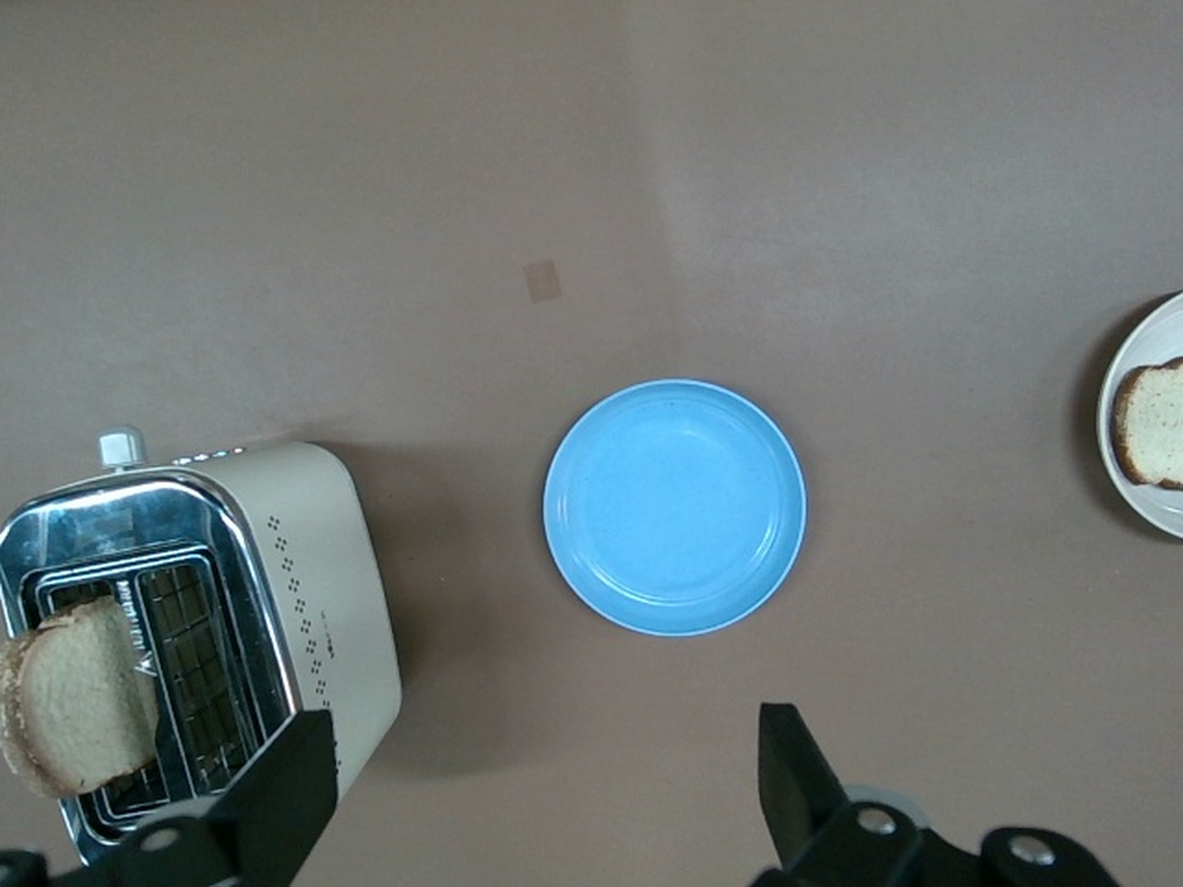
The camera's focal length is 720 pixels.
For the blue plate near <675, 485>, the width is 20cm.
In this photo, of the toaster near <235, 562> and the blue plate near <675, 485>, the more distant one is the blue plate.
